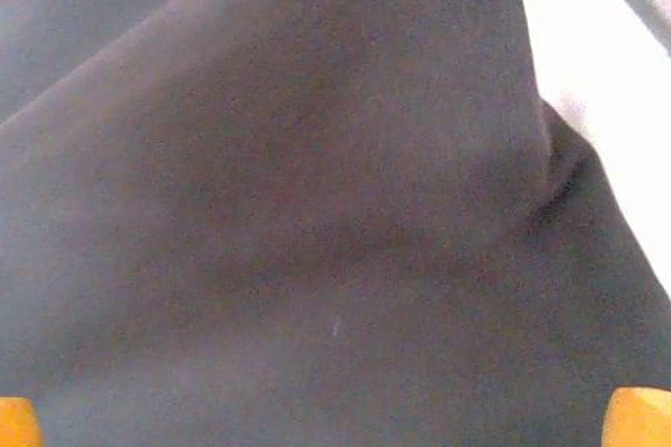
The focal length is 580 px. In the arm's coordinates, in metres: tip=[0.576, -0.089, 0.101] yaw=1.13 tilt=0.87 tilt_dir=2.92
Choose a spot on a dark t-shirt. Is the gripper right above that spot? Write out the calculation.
Dark t-shirt: pixel (228, 190)
Spot straight below the gripper: (377, 431)
Error right in the picture ≈ -0.039 m
Error up in the picture ≈ 0.069 m
Picture right, in the arm's axes = (cos(yaw), sin(yaw)) = (cos(1.13), sin(1.13)) = (0.427, 0.904)
Picture up, in the arm's axes = (-sin(yaw), cos(yaw)) = (-0.904, 0.427)
Move = error right × picture right + error up × picture up = -0.039 × (0.427, 0.904) + 0.069 × (-0.904, 0.427) = (-0.079, -0.006) m
New position = tip + move = (0.576, -0.089) + (-0.079, -0.006) = (0.497, -0.095) m
Distance to move = √((-0.079)² + (-0.006)²) = 0.079 m
Lined up (within 0.02 m)? 0.079 ≥ 0.02, so no
